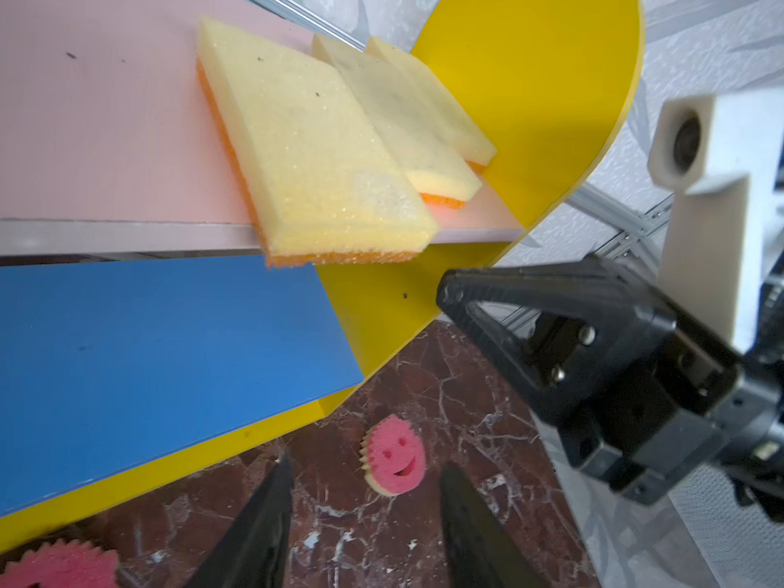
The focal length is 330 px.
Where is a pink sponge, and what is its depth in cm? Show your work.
Position in the image: (393, 456)
Opposite edges: (363, 465), (422, 445)
Apparent size = sqrt((422 - 363)**2 + (465 - 445)**2) = 62 px
Actual size ~ 10.3 cm
Depth = focal length * actual size / apparent size = 330 * 10.3 / 62 = 54.8 cm
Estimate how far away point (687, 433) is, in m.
0.12
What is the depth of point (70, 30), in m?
0.13
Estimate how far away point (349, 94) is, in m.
0.16
